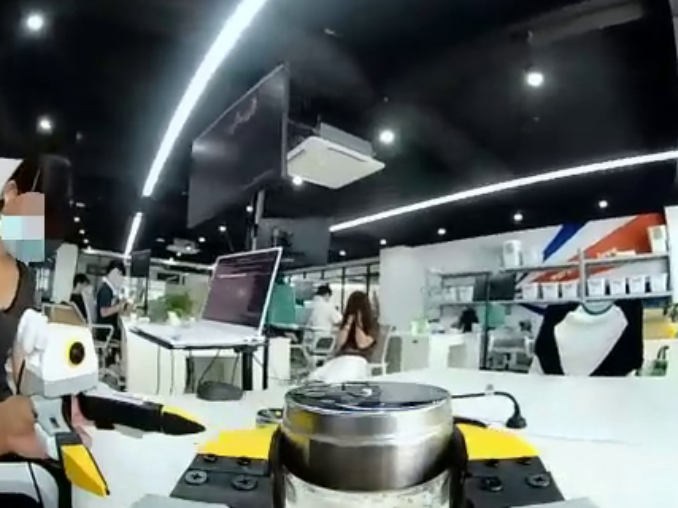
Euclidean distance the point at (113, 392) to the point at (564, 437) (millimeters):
597
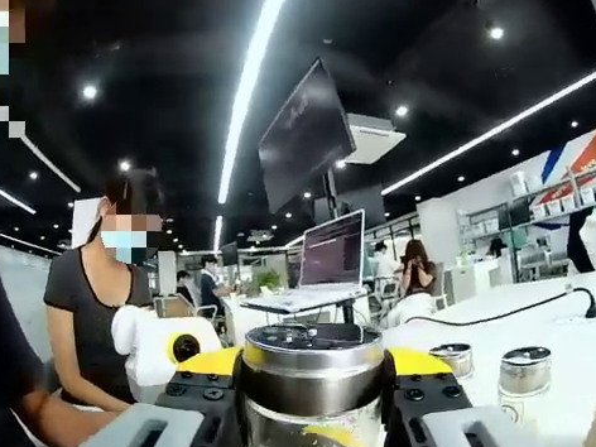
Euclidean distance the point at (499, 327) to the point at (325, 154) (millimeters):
654
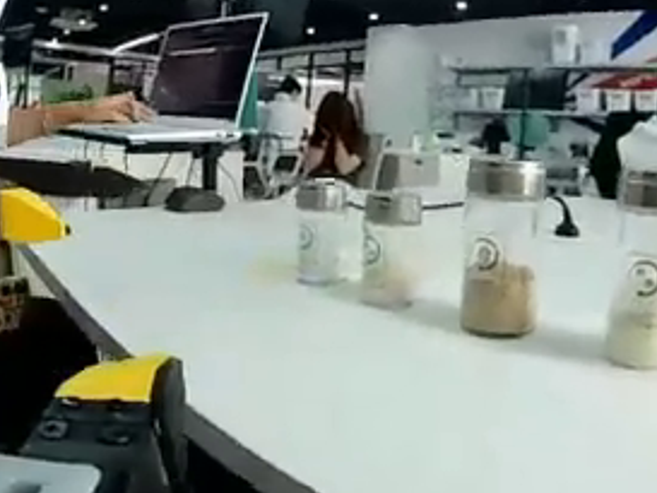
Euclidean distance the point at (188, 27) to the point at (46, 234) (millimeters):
974
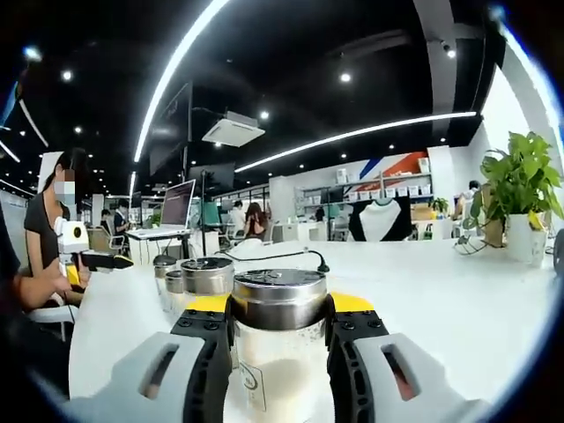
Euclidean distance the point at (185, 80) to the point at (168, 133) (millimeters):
2217
